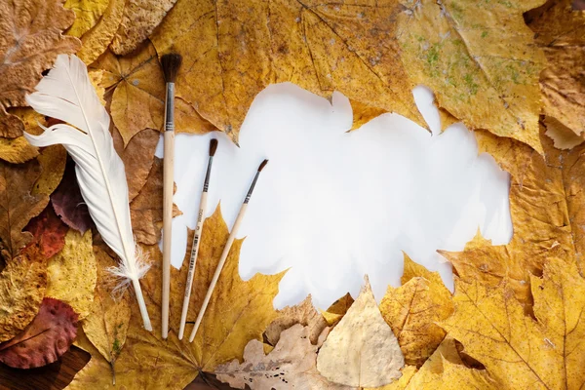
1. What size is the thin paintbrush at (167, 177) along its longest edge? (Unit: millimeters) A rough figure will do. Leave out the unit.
197
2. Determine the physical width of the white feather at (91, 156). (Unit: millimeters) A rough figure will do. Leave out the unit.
53
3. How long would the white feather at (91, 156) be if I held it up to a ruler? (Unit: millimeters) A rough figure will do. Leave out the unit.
193
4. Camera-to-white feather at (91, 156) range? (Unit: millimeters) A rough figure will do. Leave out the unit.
527
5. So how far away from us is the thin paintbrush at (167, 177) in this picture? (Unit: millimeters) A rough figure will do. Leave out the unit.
539
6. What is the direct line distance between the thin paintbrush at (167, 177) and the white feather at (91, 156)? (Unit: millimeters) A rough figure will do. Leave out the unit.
53
